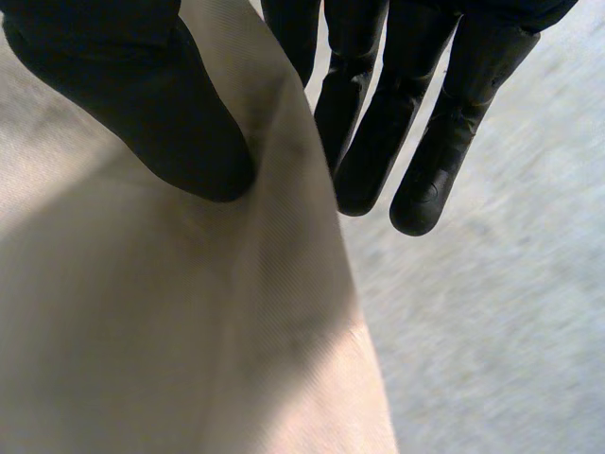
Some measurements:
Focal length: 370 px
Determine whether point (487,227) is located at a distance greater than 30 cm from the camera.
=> Yes
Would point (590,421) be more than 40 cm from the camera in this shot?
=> Yes
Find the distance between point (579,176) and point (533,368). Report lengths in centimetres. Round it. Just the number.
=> 34
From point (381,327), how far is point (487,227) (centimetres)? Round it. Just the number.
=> 27
